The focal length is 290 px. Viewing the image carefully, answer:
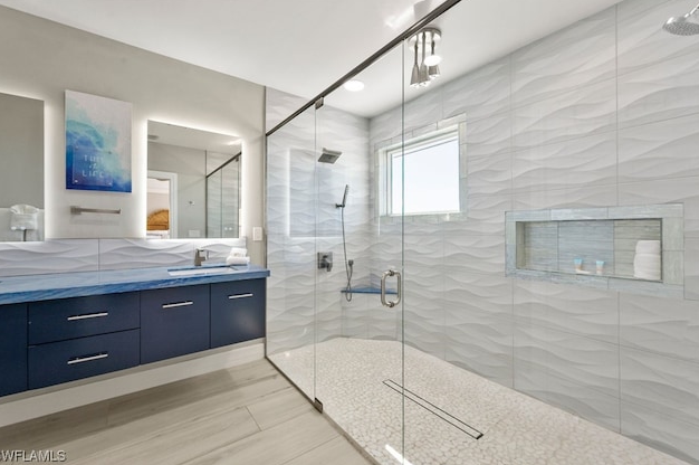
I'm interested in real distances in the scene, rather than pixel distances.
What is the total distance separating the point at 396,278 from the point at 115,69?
8.38 feet

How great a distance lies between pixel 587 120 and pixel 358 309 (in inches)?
75.5

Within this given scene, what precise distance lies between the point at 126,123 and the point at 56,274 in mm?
1159

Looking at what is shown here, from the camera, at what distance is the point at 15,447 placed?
1.56 meters

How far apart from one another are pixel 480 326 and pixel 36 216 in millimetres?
3207

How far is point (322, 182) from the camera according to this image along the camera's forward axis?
2.29 m

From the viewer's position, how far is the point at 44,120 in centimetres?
191

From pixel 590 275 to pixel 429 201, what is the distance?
113 cm

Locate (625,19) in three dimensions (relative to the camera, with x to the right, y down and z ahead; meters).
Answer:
(1.55, -1.20, 1.65)

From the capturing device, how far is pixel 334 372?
225 centimetres

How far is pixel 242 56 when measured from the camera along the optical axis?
2.33 meters

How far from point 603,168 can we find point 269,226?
2.54 metres

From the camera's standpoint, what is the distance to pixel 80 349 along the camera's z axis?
1.55 meters

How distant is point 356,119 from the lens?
2193 mm

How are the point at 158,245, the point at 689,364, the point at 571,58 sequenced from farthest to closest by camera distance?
the point at 158,245 → the point at 571,58 → the point at 689,364

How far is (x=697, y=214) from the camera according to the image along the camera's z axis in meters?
1.47

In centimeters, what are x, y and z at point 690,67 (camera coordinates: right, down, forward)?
(170, -82, 147)

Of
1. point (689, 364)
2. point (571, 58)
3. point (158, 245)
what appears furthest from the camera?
point (158, 245)

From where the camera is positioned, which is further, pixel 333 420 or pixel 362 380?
pixel 362 380

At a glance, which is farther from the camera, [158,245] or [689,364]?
[158,245]

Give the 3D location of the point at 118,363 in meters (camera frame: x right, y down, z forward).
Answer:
(-1.33, 0.75, 1.66)

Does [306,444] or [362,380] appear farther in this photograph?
[362,380]

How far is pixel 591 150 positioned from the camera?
180cm
